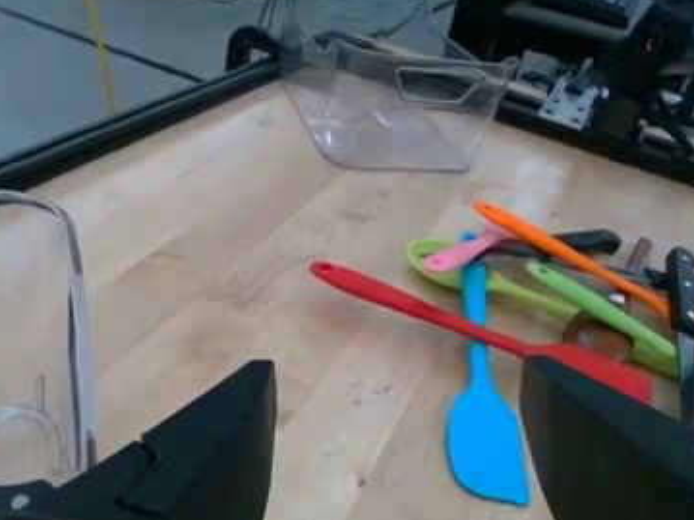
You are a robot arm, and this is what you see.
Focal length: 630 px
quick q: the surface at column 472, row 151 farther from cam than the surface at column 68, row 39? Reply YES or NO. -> NO
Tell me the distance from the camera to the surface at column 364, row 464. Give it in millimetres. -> 296 millimetres
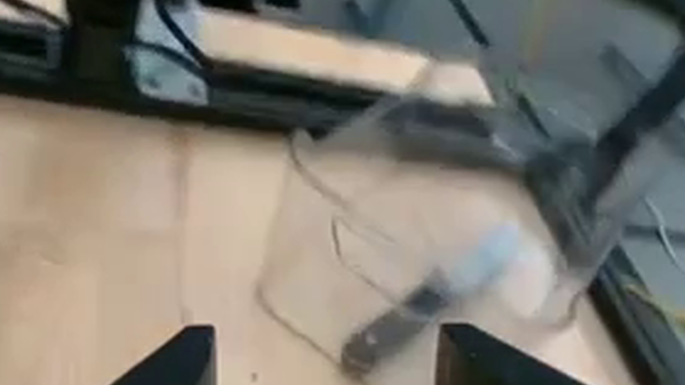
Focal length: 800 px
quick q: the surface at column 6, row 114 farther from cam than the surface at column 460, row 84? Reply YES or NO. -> NO
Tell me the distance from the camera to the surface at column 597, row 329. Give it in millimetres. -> 569 millimetres
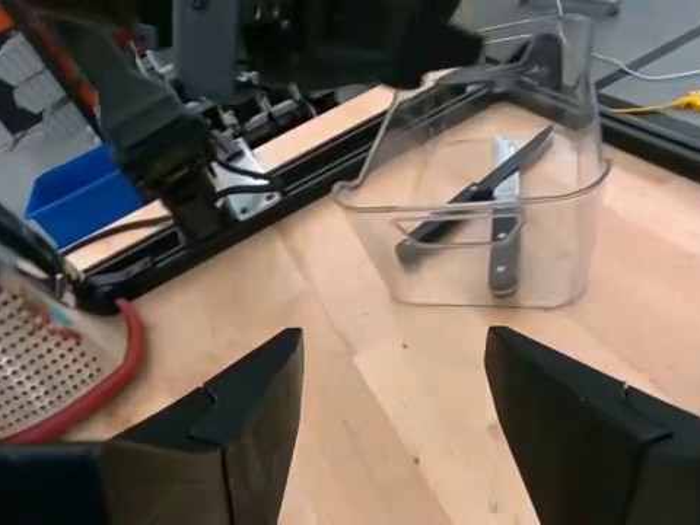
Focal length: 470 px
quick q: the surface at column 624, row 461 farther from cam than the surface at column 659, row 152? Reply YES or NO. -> NO
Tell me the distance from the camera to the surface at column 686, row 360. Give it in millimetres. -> 274 millimetres
